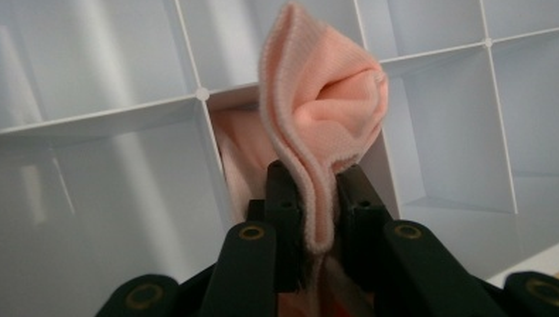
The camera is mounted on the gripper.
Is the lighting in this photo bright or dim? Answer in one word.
Dim
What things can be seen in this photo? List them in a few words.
Pink cloth, black gripper, compartmented tray
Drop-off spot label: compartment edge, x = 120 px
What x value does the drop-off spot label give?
The label gives an x value of 120 px.
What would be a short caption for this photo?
Gripper holding fabric over a divided organizer
Of the two, the white dividers at x=200, y=95 and the spot at x=21, y=112, which is closest to the camera?
The white dividers at x=200, y=95.
